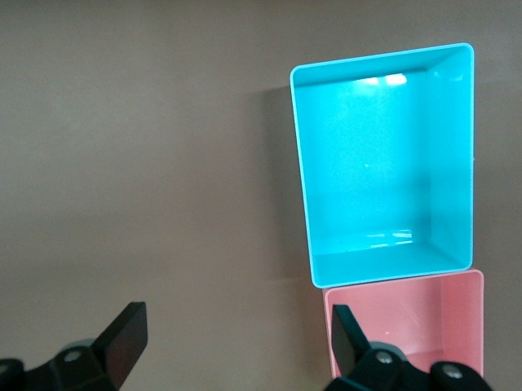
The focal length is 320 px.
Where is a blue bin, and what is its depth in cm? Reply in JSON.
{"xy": [385, 120], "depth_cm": 52.4}
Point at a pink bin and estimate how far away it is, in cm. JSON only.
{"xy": [430, 315], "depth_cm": 58.7}
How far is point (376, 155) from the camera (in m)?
0.54
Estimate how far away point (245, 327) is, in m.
0.60
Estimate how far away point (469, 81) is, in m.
0.42
